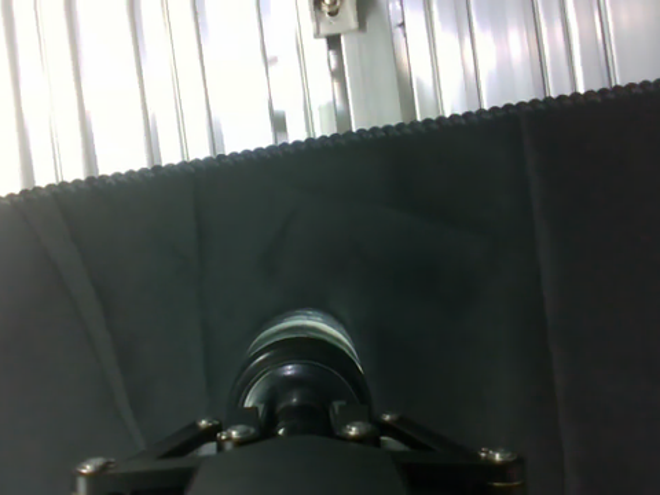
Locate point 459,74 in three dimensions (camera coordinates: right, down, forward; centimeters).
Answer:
(7.9, -10.6, 38.3)

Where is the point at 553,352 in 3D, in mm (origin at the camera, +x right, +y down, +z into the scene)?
(134, 63, 379)

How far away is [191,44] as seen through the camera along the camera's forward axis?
0.384 meters

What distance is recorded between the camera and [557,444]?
378 millimetres

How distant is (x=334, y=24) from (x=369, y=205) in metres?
0.114

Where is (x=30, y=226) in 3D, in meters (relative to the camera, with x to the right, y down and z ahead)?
(-0.185, -0.013, 0.380)

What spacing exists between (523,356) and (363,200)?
0.441 ft

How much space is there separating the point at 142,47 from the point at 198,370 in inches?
8.02

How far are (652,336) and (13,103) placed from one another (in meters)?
0.415

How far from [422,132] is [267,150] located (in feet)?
0.315

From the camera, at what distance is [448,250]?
1.247 feet

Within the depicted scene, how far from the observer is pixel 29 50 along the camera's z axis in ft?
1.261

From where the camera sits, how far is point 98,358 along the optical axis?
0.380m

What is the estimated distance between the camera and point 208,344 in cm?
38.0

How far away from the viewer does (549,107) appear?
0.381 meters

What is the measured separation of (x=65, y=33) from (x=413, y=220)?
0.246 meters

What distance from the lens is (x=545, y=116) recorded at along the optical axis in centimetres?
38.1

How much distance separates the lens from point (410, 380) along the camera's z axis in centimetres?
37.9
